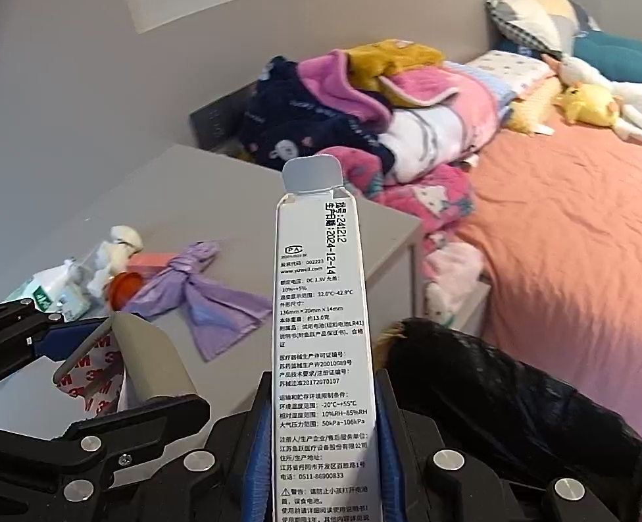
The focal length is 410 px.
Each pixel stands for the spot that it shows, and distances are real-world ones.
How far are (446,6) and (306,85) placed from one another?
0.891m

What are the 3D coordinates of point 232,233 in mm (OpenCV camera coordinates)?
(-97, -31, 436)

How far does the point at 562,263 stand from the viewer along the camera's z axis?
68.0cm

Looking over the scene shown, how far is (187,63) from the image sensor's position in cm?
62.9

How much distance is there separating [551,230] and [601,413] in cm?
55.3

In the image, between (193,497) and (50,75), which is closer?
(193,497)

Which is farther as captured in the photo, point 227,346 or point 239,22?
point 239,22

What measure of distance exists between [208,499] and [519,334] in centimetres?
78.9

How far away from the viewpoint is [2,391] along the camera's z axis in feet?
1.051

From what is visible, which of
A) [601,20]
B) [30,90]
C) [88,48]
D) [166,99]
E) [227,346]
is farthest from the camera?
[601,20]

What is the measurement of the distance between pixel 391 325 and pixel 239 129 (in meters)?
0.526

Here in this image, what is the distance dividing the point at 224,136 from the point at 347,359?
2.357ft

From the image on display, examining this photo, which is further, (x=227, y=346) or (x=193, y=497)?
(x=227, y=346)

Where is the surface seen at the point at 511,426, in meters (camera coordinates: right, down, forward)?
(0.199, 0.171, 0.362)

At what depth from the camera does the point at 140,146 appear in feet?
2.060

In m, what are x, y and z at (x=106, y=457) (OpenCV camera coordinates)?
(-0.069, 0.061, 0.104)

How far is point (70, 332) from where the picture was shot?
16.2 cm

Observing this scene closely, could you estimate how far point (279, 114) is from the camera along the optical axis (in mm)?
653

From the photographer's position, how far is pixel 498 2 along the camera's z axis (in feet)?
4.343

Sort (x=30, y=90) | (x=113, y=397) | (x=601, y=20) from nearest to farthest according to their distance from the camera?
(x=113, y=397) < (x=30, y=90) < (x=601, y=20)

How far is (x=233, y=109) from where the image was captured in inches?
28.93

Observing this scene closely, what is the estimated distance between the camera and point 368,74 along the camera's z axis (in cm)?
72.1

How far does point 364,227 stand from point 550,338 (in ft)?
1.696
